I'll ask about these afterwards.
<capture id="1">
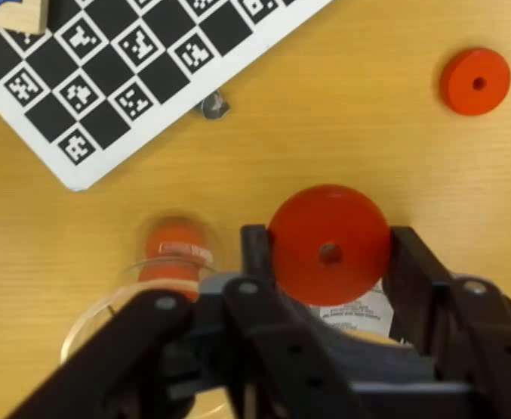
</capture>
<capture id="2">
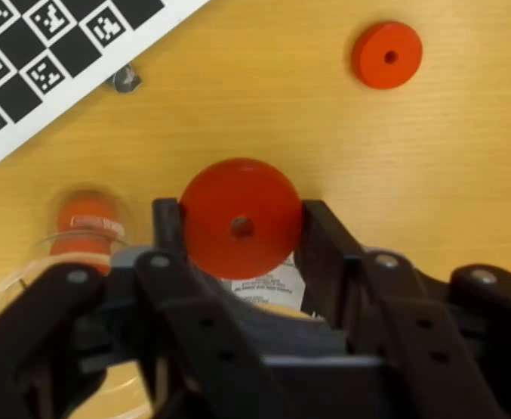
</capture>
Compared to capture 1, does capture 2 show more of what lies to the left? no
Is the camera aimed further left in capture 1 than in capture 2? yes
